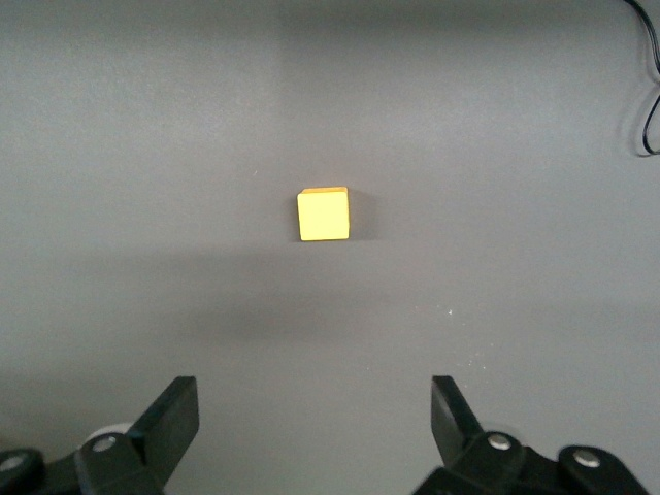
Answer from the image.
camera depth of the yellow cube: 40.6 cm
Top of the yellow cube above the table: 5.7 cm
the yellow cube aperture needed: 4.9 cm
